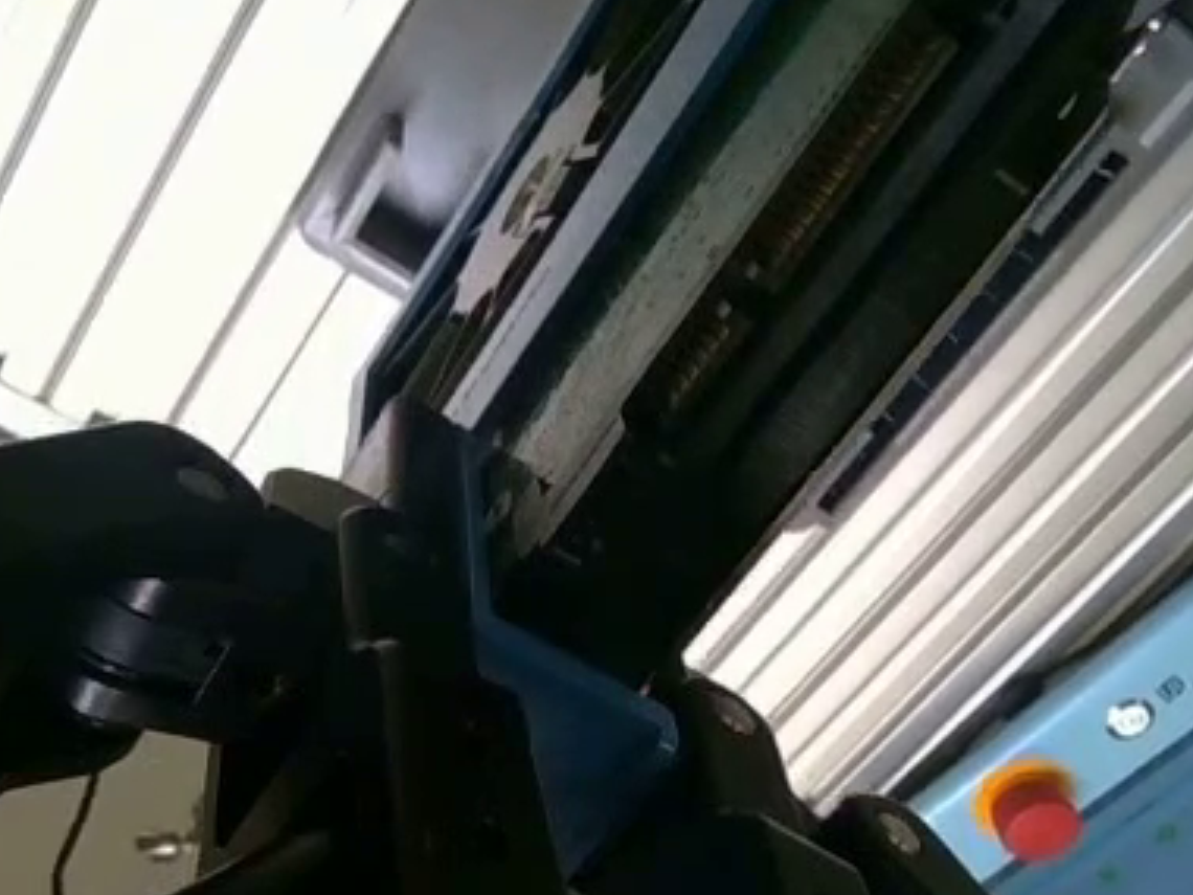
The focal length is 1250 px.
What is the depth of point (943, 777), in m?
0.477
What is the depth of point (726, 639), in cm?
46.8
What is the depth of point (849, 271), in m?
0.125
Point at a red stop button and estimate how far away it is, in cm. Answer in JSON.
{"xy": [1037, 821], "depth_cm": 45.2}
